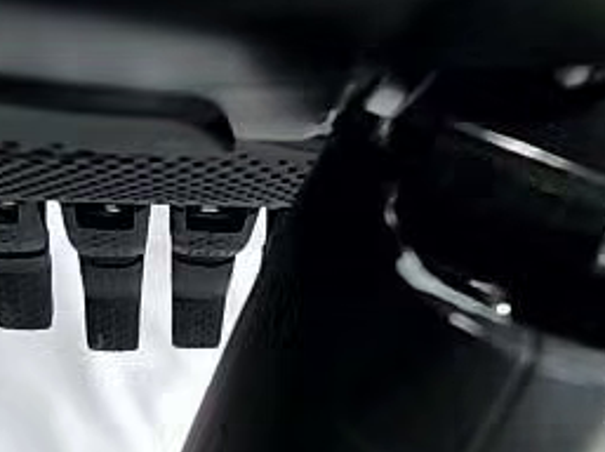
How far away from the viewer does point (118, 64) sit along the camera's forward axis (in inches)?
2.41

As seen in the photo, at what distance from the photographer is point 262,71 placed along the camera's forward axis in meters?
0.064

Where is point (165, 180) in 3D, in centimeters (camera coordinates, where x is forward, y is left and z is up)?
(10.5, 2.0, 0.7)

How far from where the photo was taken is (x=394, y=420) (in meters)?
0.059

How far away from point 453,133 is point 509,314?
0.052 feet

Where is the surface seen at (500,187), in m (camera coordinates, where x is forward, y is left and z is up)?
(0.064, -0.016, 0.003)

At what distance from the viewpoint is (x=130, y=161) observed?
3.68 inches

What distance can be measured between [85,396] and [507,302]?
290 mm

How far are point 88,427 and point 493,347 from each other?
11.05 inches

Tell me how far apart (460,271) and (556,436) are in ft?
0.050

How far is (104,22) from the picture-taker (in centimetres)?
5.7

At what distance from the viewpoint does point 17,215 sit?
0.474 feet

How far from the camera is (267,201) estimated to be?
123 mm

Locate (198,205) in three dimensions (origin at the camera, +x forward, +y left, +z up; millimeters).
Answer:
(130, 19, 4)

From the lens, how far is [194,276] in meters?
0.168

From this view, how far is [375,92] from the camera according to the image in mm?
67
